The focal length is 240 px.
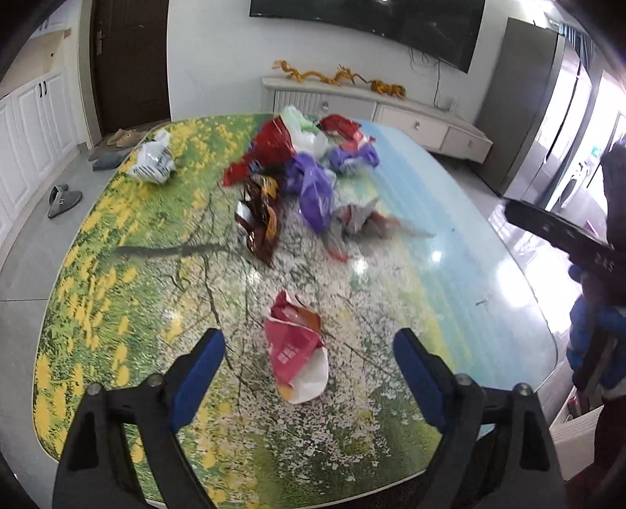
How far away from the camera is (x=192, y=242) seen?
0.670 ft

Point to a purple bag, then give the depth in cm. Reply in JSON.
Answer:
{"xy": [313, 188], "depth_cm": 21.3}

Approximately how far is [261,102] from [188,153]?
1.22 meters

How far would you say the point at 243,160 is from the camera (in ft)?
0.80

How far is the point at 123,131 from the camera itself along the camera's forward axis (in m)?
1.27

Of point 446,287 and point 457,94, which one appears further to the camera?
point 457,94

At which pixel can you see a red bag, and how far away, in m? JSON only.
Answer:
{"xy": [270, 151], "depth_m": 0.243}

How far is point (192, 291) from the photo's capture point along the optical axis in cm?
17.5

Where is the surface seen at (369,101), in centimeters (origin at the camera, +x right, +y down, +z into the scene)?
(33.8, -92.3, 110.4)

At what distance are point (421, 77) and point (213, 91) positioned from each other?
1.42 m

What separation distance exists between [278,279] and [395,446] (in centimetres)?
15.5

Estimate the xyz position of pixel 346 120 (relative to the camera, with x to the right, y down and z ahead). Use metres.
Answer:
(0.064, -0.247, 0.356)

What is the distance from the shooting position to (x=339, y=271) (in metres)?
0.20

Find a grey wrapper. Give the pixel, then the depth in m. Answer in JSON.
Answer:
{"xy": [360, 223], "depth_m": 0.231}

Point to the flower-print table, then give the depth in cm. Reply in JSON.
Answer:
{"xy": [117, 313], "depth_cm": 14.9}

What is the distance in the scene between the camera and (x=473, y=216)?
0.30 metres

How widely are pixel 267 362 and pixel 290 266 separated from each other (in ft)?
0.27

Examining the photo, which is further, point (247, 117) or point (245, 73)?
point (245, 73)

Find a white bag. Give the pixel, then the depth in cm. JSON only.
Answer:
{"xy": [155, 163], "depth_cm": 24.1}

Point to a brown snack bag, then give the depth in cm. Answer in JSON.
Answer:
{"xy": [260, 219], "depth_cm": 20.1}

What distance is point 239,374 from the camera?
0.468 feet

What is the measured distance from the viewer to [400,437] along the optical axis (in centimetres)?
12.4
